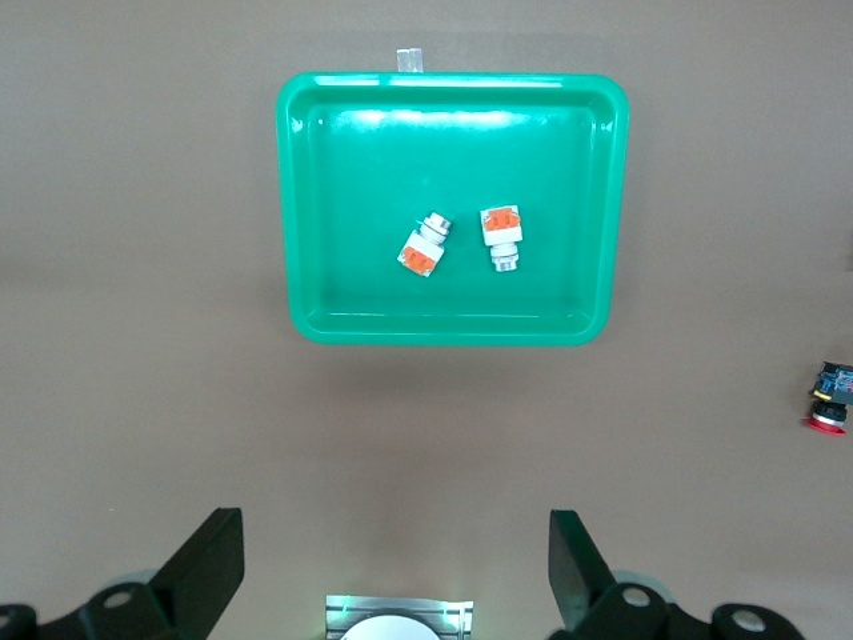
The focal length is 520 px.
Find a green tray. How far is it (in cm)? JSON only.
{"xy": [380, 150], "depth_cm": 51.8}
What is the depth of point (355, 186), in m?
0.528
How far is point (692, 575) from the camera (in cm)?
66.3
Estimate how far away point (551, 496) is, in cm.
63.0
